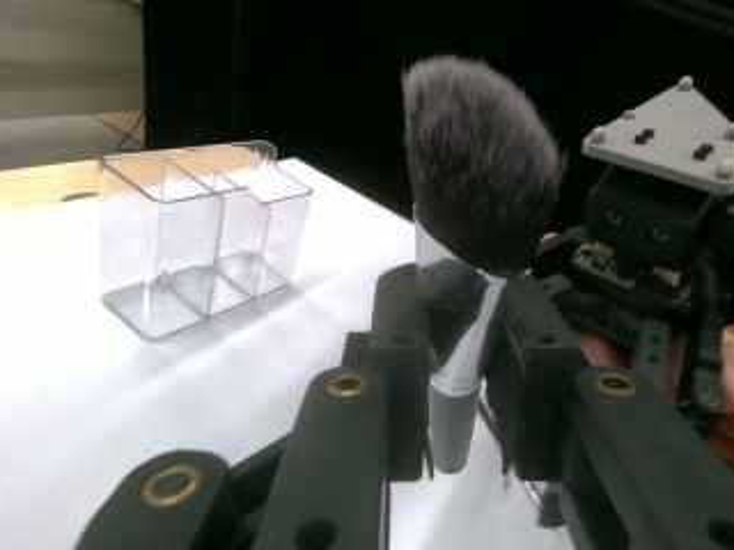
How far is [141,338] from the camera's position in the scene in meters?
0.325

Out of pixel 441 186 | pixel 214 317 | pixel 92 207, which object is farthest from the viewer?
pixel 92 207

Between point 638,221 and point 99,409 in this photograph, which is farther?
point 99,409

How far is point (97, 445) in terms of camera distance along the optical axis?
0.258 m

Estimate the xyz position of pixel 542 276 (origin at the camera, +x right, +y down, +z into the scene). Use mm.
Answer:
(81, 1, 223)

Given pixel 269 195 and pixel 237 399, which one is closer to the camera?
pixel 237 399

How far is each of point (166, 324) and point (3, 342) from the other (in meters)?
0.083

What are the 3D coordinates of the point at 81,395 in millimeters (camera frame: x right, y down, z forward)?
(-153, 65, 279)

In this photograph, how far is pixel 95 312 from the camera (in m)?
0.332

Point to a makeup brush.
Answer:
[482, 161]

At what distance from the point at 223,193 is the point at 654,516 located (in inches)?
11.34

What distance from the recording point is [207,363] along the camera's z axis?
12.65 inches

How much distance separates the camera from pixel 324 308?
401mm

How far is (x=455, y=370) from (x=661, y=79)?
1.028 meters

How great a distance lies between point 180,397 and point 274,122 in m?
1.158

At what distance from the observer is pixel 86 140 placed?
5.487ft

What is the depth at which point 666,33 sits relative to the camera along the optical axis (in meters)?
0.855

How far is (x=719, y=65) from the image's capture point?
83.2cm

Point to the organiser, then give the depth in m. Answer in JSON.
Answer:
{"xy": [200, 234], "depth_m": 0.304}
